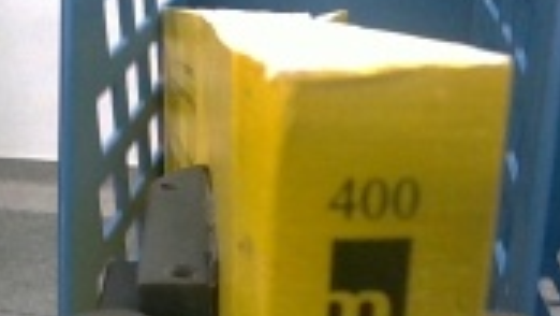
Q1. What's the distance from my viewpoint to the yellow book @ 362,266?
A1. roughly 51 mm

Q2. For my depth test, please say which of the surface at 14,27 and the surface at 94,275 is the farther object.
A2. the surface at 14,27

Q3. Can you see whether the surface at 30,66 or the surface at 69,120 is farther from the camera?
A3. the surface at 30,66

Q4. is the surface at 519,304 behind the surface at 365,88 depth-wise
A4. yep

Q5. How far from the camera would you say the surface at 535,224 is?
A5. roughly 118 mm

